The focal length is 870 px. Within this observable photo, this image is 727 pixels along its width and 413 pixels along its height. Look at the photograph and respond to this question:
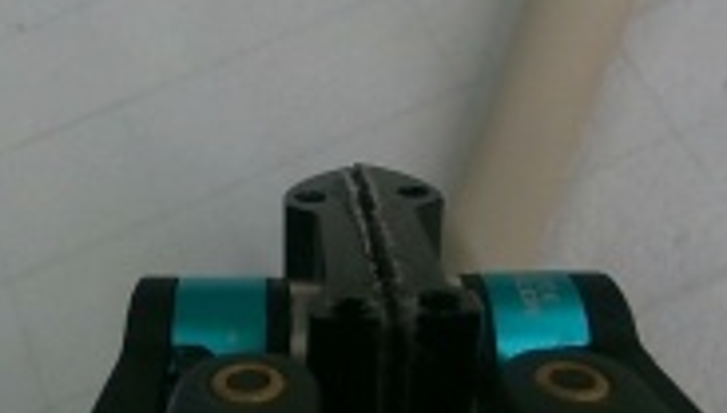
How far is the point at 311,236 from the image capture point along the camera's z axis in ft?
0.295

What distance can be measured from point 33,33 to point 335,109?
5.0 cm

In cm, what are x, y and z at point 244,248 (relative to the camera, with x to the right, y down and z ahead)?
(-1.7, 0.6, 12.0)

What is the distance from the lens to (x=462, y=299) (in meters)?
0.075

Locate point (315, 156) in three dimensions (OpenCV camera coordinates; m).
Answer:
(-0.007, -0.007, 0.126)

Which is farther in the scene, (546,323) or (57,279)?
(57,279)

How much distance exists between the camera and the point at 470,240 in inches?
4.10

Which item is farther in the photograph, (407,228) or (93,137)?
(93,137)

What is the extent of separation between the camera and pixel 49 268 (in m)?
0.119

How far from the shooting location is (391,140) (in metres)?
0.126

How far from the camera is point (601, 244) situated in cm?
12.0

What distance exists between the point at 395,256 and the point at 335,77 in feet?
0.182

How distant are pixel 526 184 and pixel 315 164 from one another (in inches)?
1.24

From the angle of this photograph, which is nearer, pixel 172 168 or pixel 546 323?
pixel 546 323

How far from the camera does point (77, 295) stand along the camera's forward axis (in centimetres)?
11.8

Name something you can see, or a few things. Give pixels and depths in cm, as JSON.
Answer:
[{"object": "shaft", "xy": [574, 37], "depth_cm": 12.5}]

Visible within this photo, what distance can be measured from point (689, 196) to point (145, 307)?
3.10 inches

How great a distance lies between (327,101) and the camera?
129 mm
